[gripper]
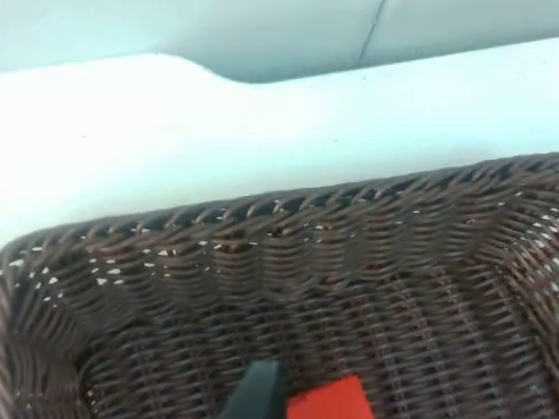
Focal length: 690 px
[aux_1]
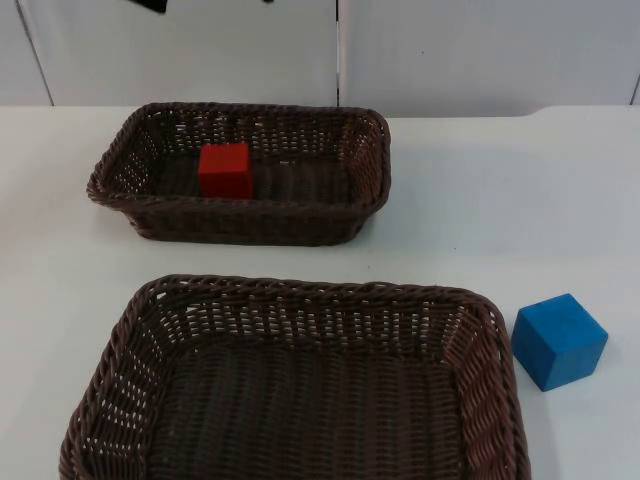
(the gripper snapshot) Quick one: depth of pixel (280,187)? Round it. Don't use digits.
thirty-eight centimetres
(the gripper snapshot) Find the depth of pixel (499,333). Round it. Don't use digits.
thirty-five centimetres
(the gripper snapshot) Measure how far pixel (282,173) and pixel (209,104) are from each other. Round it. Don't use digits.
six centimetres
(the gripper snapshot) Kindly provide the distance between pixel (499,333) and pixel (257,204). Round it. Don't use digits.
fifteen centimetres
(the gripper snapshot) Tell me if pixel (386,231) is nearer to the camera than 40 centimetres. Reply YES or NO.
YES
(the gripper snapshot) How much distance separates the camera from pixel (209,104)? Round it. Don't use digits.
thirty-nine centimetres
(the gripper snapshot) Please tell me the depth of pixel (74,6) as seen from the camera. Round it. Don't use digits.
thirty-five centimetres
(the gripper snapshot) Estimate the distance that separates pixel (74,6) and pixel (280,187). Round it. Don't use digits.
fourteen centimetres
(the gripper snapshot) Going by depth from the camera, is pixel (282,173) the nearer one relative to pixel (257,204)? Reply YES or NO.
NO
